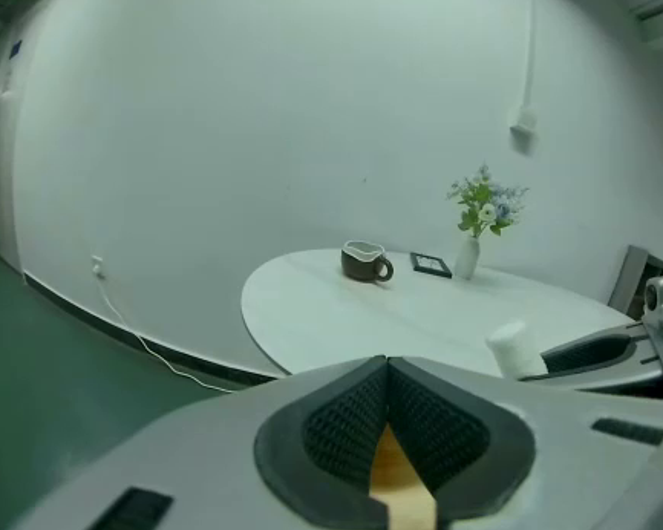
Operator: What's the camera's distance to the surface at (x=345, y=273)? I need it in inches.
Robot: The surface at (x=345, y=273) sits about 20.1 inches away.
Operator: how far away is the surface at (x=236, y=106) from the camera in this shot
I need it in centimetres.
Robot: Roughly 68.0 centimetres from the viewpoint.
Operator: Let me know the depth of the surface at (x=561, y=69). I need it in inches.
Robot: I'd say 17.7 inches.
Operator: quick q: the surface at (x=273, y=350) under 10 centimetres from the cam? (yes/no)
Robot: no
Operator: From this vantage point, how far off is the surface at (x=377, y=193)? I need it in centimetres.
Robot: About 72.2 centimetres.
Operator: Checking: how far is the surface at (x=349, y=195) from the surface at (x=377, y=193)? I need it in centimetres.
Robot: approx 9.1 centimetres
